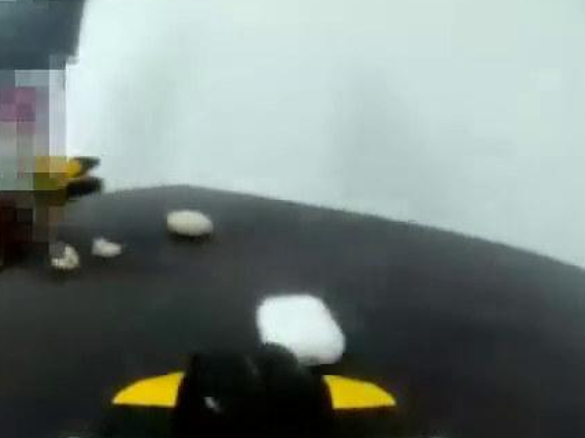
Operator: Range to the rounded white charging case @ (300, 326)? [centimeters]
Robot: 15.9
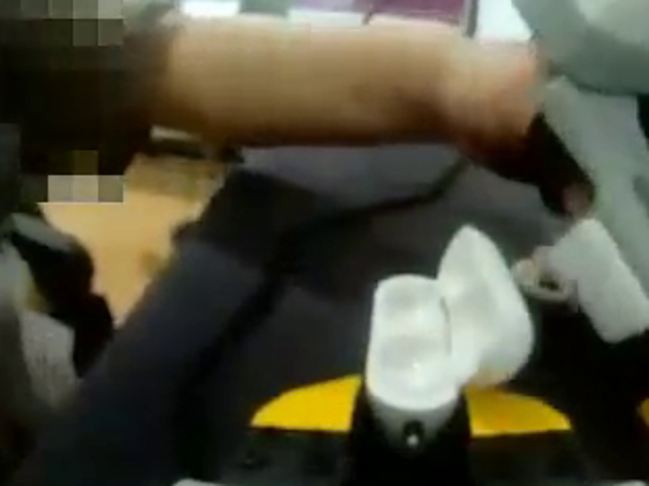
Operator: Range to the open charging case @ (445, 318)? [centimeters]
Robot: 11.6
